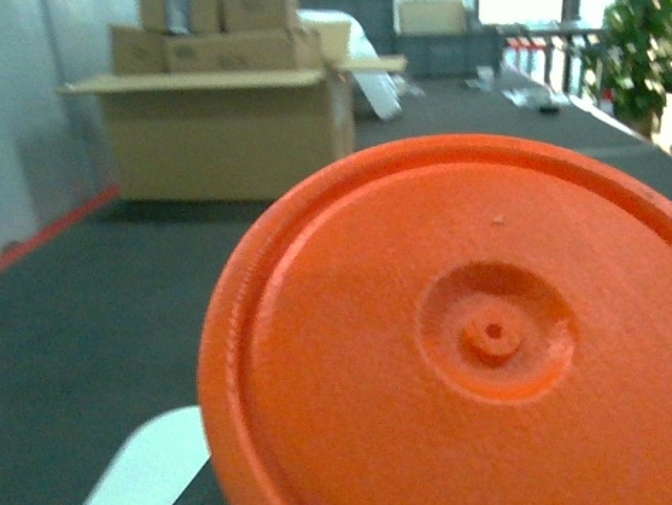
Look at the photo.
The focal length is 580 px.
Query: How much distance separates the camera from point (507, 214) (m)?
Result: 0.069 meters
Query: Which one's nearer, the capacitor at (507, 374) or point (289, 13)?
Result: the capacitor at (507, 374)
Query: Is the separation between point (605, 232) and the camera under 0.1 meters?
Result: yes
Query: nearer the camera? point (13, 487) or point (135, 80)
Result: point (13, 487)
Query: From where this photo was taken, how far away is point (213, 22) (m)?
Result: 1.144 meters
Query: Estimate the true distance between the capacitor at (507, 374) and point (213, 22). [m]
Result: 1.197 meters
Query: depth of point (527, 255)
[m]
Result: 0.069 meters
